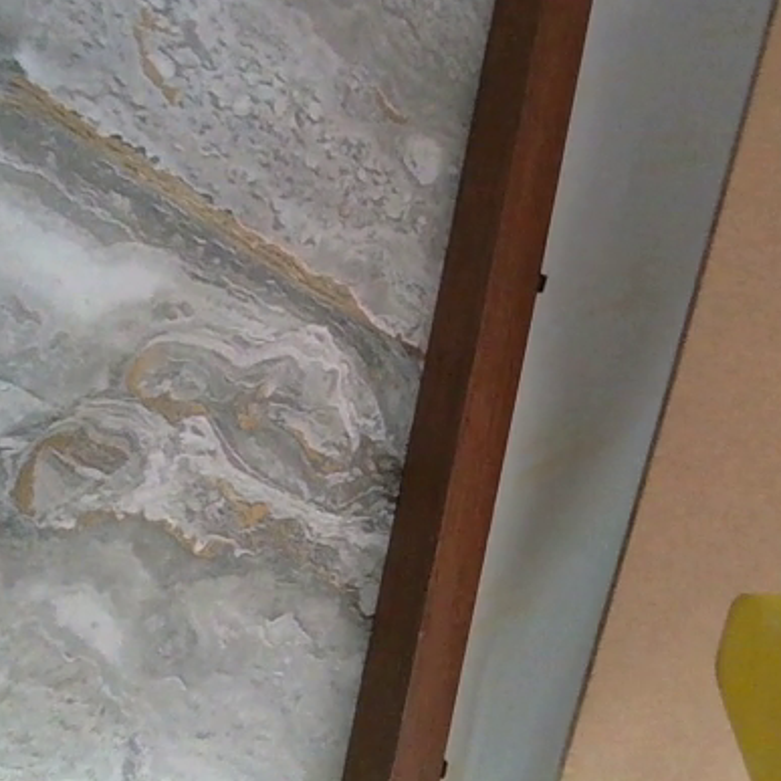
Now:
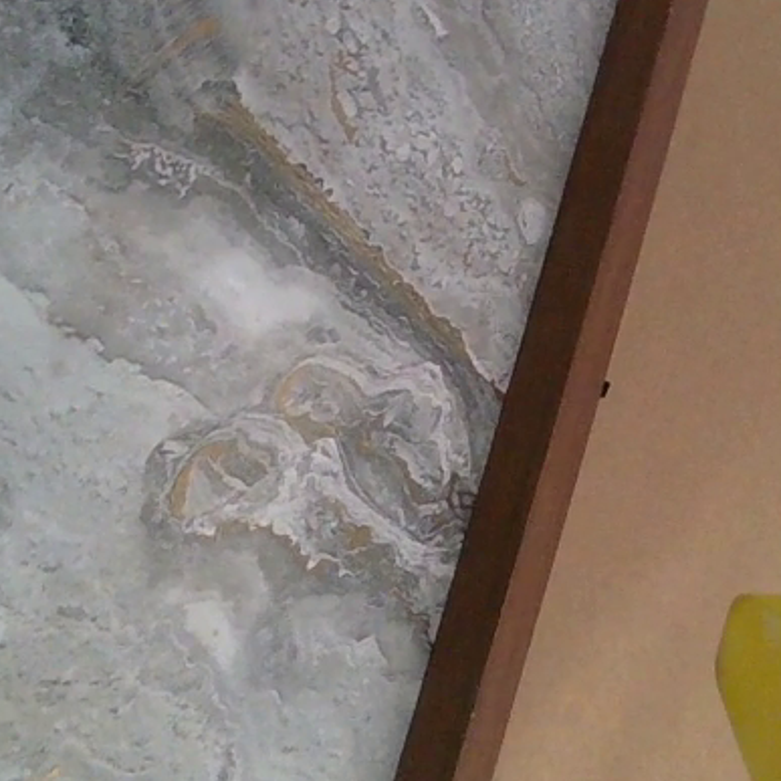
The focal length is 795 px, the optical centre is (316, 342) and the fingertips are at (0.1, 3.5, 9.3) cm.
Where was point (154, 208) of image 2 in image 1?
out of view
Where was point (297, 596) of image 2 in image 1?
[188, 580]
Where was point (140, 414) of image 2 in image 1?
out of view
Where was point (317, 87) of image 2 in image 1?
[121, 51]
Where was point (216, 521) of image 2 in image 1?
[75, 513]
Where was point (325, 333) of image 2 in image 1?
[176, 308]
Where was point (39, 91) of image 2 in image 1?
out of view
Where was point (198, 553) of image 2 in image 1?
[59, 547]
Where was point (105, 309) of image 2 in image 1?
out of view
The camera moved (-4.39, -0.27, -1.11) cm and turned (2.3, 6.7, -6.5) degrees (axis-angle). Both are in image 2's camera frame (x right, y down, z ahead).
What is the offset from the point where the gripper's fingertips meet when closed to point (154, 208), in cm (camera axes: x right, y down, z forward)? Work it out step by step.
Match in image 1: out of view, so can't triangulate
Estimated depth ~ 12.8 cm
Right of the camera = (x - centre x) * depth / focal length = (154 - 316) * 12.8 / 795 = -2.6 cm
Down from the camera = (y - centre y) * depth / focal length = (208 - 342) * 12.8 / 795 = -2.2 cm
Offset = (right, down, depth) - fingertips = (-2.6, -2.2, 12.8) - (0.1, 3.5, 9.3) = (-2.7, -5.7, 3.5) cm
If I closed now, would that point be between the fingertips? no
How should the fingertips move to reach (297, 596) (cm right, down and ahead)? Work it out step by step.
Match in image 1: (188, 580)
Lens distortion: small
Corrected for the turn = (188, 580) rotated by (-2.3, -6.7, 6.5) degrees = (59, 600)
Disparity in x = 59 - 297 = -238 px
Pixels from centre = 59 - 316 = -257 px
Depth = (focal length * move right - pixels from centre * move ahead) / disparity = (795 * (-4.39) - (-257) * (-1.11)) / (-238) = (-3490.05 - 285.27) / (-238) = -3775.32 / (-238) = 15.9 cm
Right of the camera = (x - centre x) * depth / focal length = (297 - 316) * 15.9 / 795 = -0.4 cm
Down from the camera = (y - centre y) * depth / focal length = (596 - 342) * 15.9 / 795 = 5.1 cm
Offset = (right, down, depth) - fingertips = (-0.4, 5.1, 15.9) - (0.1, 3.5, 9.3) = (-0.5, 1.6, 6.6) cm
If I closed now, would that point be between the fingertips? no
